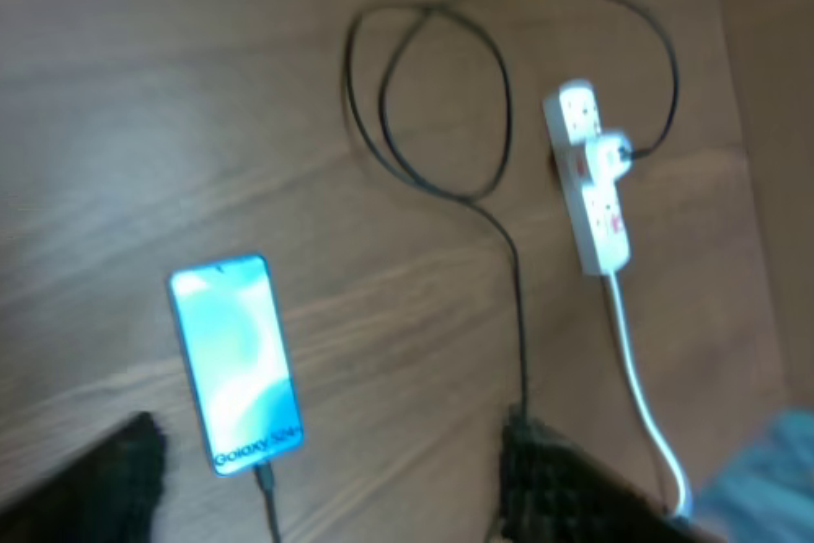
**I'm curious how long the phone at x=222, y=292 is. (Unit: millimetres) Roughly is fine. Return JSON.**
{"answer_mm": 157}

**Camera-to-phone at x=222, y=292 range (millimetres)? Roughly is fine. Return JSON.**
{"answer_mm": 399}

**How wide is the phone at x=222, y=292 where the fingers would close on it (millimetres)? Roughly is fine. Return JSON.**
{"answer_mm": 75}

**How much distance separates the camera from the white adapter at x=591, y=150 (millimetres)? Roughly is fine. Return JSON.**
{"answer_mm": 534}

